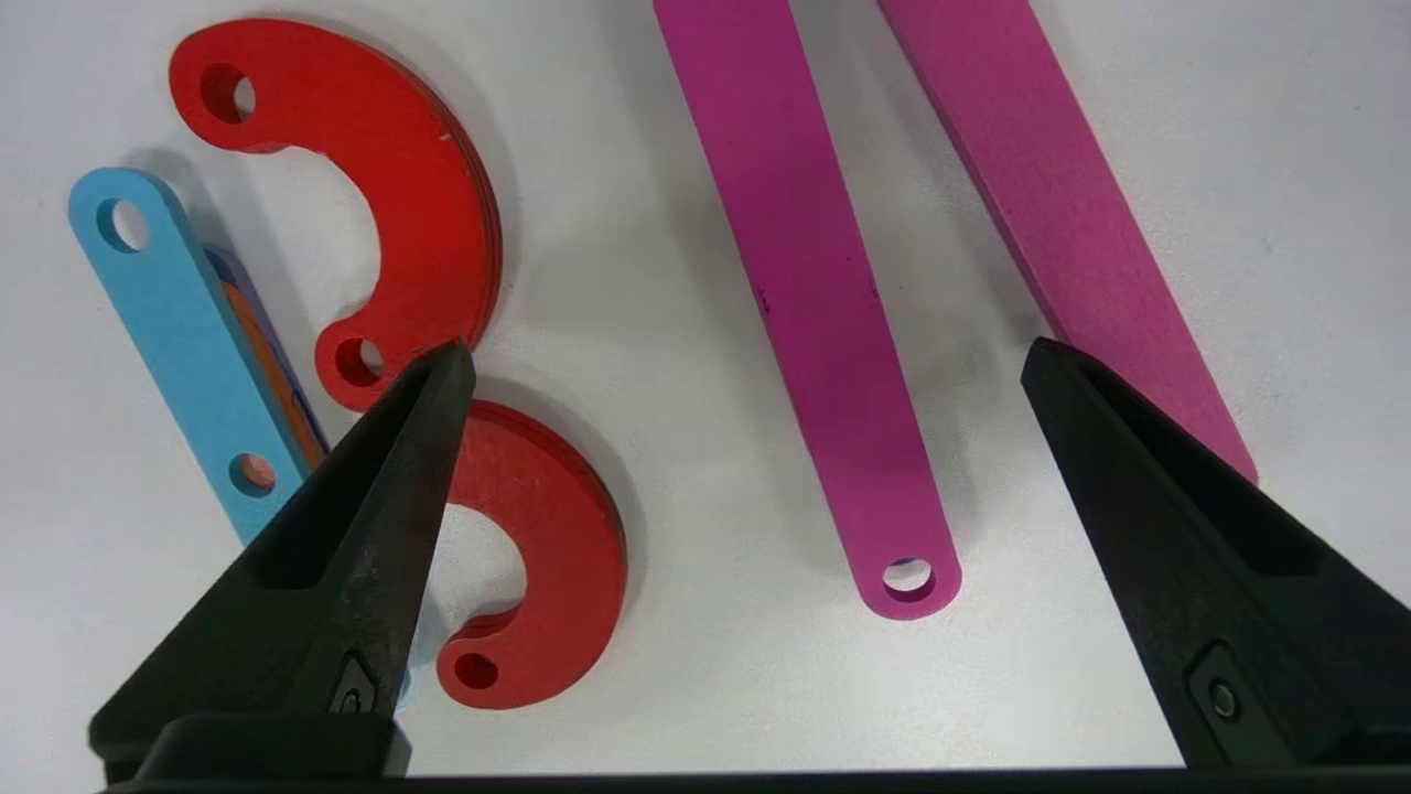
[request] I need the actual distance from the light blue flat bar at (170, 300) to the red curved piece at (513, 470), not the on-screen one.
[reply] ~70 mm
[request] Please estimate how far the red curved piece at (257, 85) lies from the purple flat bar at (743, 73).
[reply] ~83 mm
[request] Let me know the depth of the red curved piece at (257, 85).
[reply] ~120 mm
